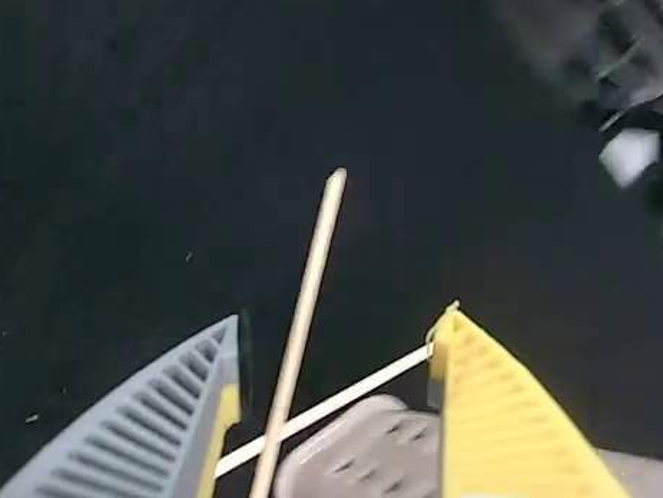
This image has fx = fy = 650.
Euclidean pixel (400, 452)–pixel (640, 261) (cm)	24.6
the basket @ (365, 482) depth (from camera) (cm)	24.5
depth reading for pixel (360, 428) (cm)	28.4
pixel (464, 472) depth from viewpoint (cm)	8.8
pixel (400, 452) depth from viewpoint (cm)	25.3
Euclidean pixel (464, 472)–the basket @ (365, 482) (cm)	16.7
